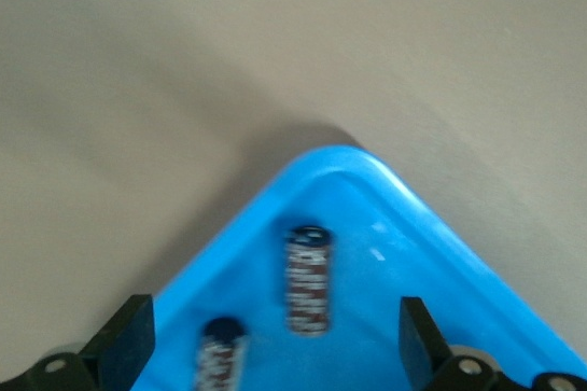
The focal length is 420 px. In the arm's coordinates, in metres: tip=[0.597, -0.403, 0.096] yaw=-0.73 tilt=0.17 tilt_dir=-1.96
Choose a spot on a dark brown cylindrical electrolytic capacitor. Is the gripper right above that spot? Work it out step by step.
Dark brown cylindrical electrolytic capacitor: at (307, 242)
Where the gripper would land: (276, 224)
Offset right in the picture: about 0.018 m
Offset up in the picture: about -0.002 m
Picture right, in the arm's axes = (cos(yaw), sin(yaw)) = (cos(-0.73), sin(-0.73)) = (0.745, -0.667)
Picture up, in the arm's axes = (-sin(yaw), cos(yaw)) = (0.667, 0.745)
Move = offset right * picture right + offset up * picture up = 0.018 * (0.745, -0.667) + (-0.002) * (0.667, 0.745) = (0.012, -0.013) m
New position = tip + move = (0.597, -0.403) + (0.012, -0.013) = (0.609, -0.416) m
Length of the move = sqrt(0.012^2 + (-0.013)^2) = 0.018 m
Lined up (within 0.02 m)? 0.018 < 0.02, so yes
